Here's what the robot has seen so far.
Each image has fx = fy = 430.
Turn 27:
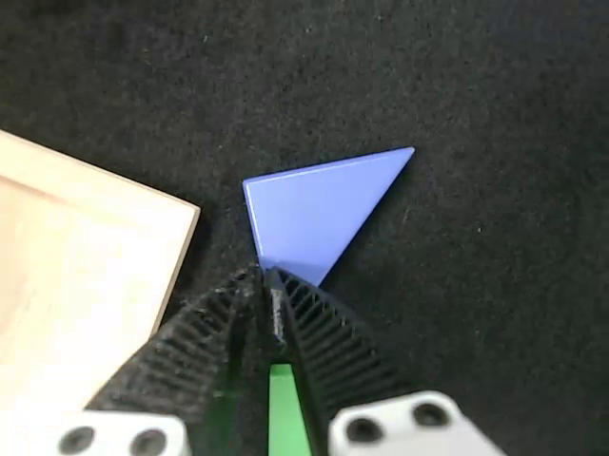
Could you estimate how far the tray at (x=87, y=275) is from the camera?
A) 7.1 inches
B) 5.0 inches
B
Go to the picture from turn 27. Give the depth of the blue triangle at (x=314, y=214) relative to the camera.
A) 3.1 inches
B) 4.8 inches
B
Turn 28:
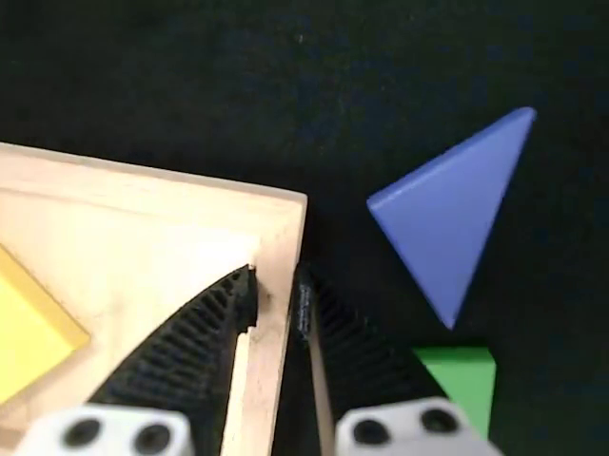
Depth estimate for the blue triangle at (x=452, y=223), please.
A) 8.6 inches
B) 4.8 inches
B
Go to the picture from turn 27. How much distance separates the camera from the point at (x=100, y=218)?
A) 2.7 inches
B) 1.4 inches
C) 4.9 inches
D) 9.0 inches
C
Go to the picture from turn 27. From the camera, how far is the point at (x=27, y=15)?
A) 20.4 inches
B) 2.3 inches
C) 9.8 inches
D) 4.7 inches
D
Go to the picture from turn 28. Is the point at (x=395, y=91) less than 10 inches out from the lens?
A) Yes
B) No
A
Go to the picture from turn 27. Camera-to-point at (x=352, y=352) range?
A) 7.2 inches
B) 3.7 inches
B
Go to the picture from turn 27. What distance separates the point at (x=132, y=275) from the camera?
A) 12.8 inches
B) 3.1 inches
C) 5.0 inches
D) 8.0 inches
C
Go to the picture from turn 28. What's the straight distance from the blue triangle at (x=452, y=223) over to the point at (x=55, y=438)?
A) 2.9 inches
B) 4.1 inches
B
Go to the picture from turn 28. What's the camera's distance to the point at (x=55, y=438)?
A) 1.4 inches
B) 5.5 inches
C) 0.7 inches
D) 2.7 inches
D
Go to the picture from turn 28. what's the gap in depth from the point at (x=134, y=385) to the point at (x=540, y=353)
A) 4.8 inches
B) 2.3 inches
B
